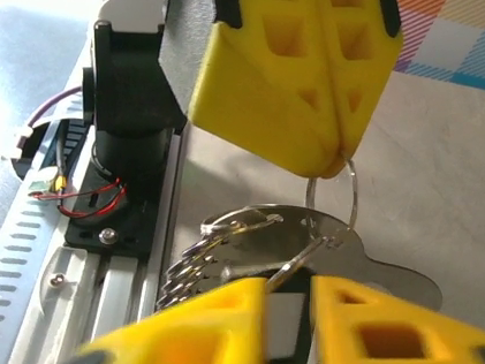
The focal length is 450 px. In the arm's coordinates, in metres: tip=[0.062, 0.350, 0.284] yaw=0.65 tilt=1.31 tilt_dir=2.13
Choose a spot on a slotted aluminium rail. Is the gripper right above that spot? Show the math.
Slotted aluminium rail: at (0, 316)
Going straight down, the gripper lands: below the image
Offset right in the image: about -0.128 m
Offset up in the image: about 0.104 m
Image right, in the arm's axes = (cos(yaw), sin(yaw)) = (cos(0.65), sin(0.65)) = (0.796, 0.605)
Image up, in the arm's axes = (-sin(yaw), cos(yaw)) = (-0.605, 0.796)
Move = offset right * image right + offset up * image up = -0.128 * (0.796, 0.605) + 0.104 * (-0.605, 0.796) = (-0.165, 0.005) m
New position = tip + move = (0.062, 0.350) + (-0.165, 0.005) = (-0.103, 0.355) m
Distance to move = sqrt((-0.165)^2 + 0.005^2) = 0.165 m
Lined up (within 0.02 m)? 0.165 >= 0.02, so no
